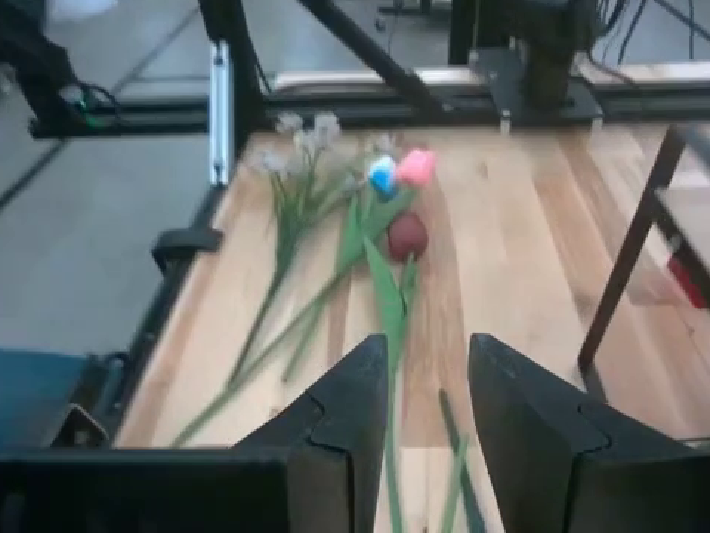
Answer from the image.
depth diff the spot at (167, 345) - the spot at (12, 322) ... -1.21 m.
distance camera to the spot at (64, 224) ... 1.95 m.
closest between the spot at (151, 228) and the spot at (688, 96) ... The spot at (688, 96).
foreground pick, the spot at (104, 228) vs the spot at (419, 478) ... The spot at (419, 478).
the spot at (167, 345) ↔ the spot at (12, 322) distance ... 1.54 m.
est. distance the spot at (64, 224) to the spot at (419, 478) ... 2.06 m.
